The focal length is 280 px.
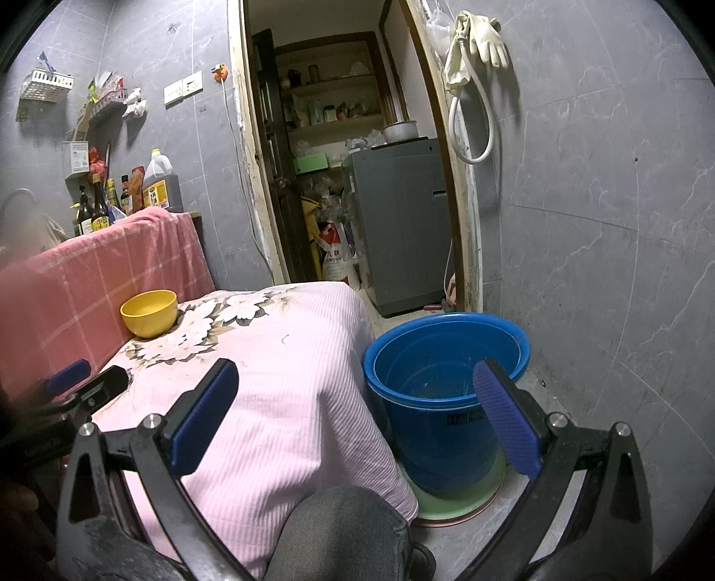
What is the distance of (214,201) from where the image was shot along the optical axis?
84.3cm

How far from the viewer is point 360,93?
1832mm

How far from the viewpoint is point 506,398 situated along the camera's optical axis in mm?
76

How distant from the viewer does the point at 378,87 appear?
178.6 cm

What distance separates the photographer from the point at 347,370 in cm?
31.6

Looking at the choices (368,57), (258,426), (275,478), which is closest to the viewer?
(275,478)

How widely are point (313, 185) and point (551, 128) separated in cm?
170.8

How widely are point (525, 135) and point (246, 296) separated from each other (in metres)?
0.858

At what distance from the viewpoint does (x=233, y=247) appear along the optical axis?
2.951 ft

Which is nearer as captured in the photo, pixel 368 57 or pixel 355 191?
pixel 355 191

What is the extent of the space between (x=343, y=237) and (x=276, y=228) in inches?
37.80

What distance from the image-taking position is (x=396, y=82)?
162.5 centimetres

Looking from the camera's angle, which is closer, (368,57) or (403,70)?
(403,70)

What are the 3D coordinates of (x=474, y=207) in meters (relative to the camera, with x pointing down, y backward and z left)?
(-0.275, -0.892, -0.438)

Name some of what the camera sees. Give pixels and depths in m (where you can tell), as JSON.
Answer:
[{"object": "pink floral cloth", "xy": [277, 380], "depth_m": 0.283}, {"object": "blue bucket", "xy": [442, 380], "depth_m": 0.552}, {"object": "yellow bowl", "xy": [149, 313]}]

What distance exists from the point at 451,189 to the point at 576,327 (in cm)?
66.9

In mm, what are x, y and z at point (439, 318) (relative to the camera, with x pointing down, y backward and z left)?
(69, -532, -176)

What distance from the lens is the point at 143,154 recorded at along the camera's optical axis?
0.748 m
